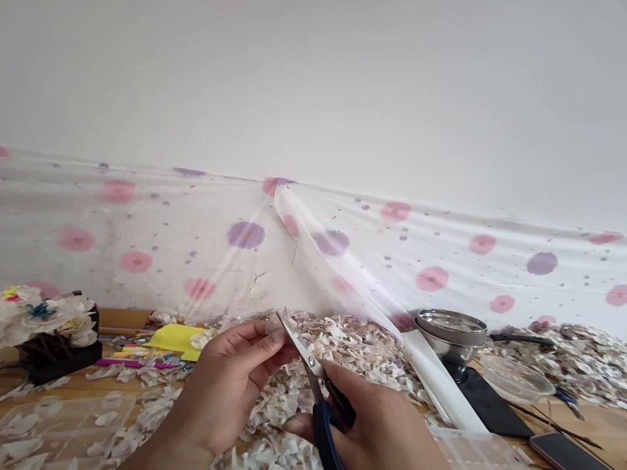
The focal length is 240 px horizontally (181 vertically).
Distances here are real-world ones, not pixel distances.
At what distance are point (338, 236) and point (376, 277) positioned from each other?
0.193 meters

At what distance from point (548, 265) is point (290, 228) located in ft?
2.569

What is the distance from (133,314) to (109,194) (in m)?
0.399

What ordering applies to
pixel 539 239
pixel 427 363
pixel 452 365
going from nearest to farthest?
pixel 427 363
pixel 452 365
pixel 539 239

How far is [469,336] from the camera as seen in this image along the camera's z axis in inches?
23.01

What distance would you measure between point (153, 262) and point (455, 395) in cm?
75.3

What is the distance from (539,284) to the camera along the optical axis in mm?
761

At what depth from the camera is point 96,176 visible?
51.5 cm

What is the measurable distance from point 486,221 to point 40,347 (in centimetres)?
100.7

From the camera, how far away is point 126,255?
1.875 ft

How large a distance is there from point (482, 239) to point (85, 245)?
1.044 m

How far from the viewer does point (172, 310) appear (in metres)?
0.613

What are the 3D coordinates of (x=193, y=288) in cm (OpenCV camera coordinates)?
(-31.8, 18.8, 60.5)

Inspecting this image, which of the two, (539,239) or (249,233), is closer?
(249,233)

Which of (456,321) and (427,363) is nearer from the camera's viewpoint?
(427,363)

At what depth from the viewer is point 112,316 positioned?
0.574 meters

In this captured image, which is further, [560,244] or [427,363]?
[560,244]

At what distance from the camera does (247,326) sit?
0.730 feet

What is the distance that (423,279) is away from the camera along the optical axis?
693 millimetres

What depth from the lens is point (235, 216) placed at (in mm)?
576

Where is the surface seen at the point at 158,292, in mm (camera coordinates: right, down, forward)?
(-412, 203, 603)

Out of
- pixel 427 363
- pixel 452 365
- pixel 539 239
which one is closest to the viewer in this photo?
pixel 427 363

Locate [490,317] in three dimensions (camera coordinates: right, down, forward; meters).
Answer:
(0.536, 0.334, 0.757)
